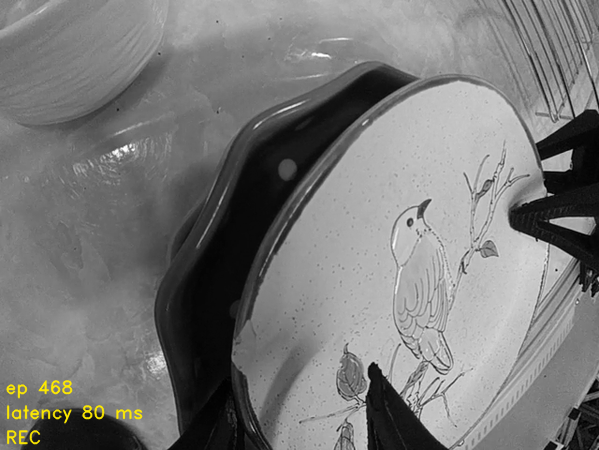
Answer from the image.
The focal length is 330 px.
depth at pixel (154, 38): 11.9 cm
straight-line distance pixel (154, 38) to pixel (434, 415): 23.4 cm
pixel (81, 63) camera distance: 7.8 cm
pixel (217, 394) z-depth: 8.0 cm
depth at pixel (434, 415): 15.1 cm
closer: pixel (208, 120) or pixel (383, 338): pixel (383, 338)
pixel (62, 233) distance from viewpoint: 12.5 cm
